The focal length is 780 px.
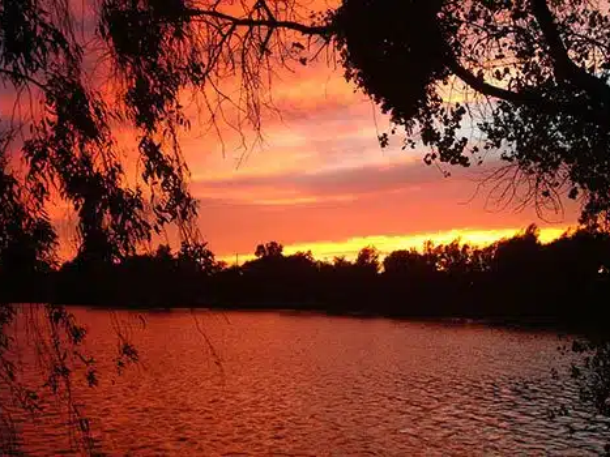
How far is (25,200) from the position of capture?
16.1 feet

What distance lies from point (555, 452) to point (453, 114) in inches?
486

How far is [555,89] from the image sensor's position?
9838mm

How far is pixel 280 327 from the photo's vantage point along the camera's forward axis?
7784 cm

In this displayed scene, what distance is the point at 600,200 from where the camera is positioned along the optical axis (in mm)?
10204

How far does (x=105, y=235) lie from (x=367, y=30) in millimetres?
5074

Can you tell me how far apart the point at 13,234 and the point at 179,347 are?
48.4m

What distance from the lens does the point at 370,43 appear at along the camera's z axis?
357 inches

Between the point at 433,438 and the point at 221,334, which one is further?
the point at 221,334

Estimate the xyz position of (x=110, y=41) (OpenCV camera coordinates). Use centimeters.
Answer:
(-129, -124, 511)

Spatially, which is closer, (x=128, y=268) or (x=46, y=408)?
(x=128, y=268)

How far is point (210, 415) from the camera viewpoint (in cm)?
2485

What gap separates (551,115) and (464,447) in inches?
514

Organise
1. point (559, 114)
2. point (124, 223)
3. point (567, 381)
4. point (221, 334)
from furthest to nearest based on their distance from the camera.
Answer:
point (221, 334)
point (567, 381)
point (559, 114)
point (124, 223)

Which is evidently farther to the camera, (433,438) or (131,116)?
(433,438)

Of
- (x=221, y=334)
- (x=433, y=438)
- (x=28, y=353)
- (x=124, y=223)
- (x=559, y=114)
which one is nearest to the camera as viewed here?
(x=124, y=223)

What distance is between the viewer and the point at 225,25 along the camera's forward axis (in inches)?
289

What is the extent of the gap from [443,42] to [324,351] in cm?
4281

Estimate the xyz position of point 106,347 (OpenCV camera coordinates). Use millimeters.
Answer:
(-12926, 7783, 50178)

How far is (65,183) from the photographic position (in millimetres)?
4966

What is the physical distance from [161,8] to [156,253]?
5.72ft

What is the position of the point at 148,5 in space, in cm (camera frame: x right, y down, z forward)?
(-108, -153, 531)

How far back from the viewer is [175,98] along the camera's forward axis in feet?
17.6
